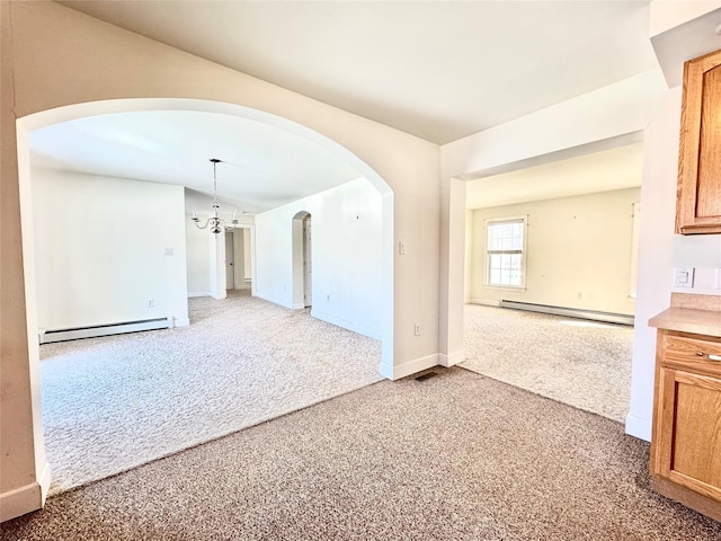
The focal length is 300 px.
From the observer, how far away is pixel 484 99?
227 centimetres

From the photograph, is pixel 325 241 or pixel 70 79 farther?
pixel 325 241

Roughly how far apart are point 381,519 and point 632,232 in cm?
598

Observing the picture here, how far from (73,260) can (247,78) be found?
164 inches

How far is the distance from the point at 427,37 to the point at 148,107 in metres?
1.62

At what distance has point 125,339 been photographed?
4277 millimetres

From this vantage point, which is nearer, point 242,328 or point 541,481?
point 541,481

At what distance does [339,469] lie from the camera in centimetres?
167

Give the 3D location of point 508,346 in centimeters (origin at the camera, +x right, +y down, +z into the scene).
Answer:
(194, 100, 394)

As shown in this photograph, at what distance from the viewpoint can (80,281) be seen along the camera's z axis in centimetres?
431

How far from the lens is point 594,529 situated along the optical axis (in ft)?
4.25

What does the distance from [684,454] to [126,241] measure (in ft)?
20.1

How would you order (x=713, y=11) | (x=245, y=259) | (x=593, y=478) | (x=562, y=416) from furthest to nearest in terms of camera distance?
(x=245, y=259) > (x=562, y=416) > (x=593, y=478) > (x=713, y=11)

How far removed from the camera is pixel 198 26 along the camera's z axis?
1.55m

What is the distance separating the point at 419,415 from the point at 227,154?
134 inches

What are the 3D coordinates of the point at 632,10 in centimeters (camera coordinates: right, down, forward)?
(131, -125, 144)

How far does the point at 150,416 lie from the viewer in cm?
224

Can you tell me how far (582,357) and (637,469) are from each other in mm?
2108

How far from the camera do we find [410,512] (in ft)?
4.55

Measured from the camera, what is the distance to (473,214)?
24.6 ft

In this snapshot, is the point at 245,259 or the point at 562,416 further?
the point at 245,259

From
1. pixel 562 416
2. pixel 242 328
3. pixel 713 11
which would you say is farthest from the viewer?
pixel 242 328

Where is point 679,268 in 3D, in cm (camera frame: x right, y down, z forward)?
(193, -1, 181)
